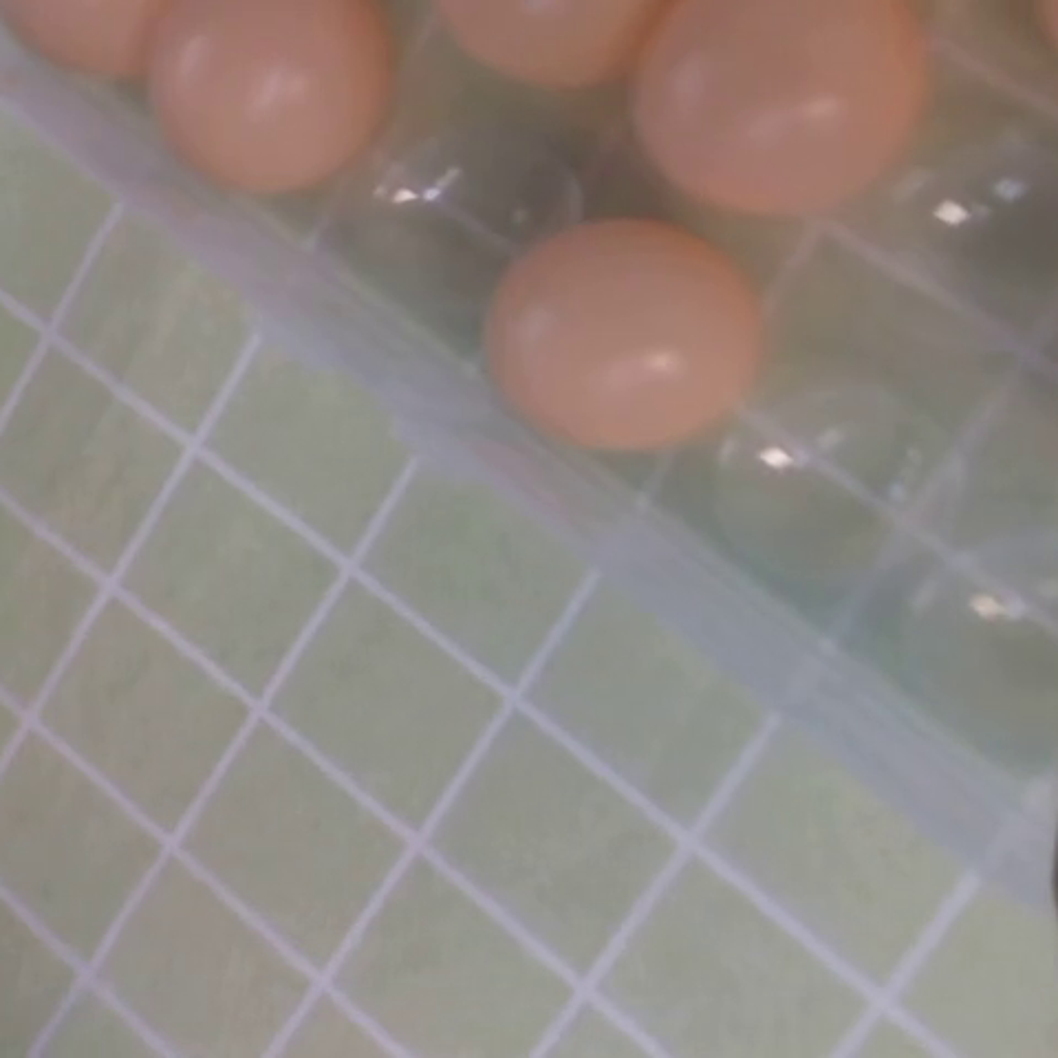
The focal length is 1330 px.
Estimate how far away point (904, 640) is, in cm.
27.0
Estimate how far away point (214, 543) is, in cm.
32.2
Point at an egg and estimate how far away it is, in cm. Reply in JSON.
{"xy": [624, 331], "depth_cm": 23.3}
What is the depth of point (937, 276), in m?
0.261
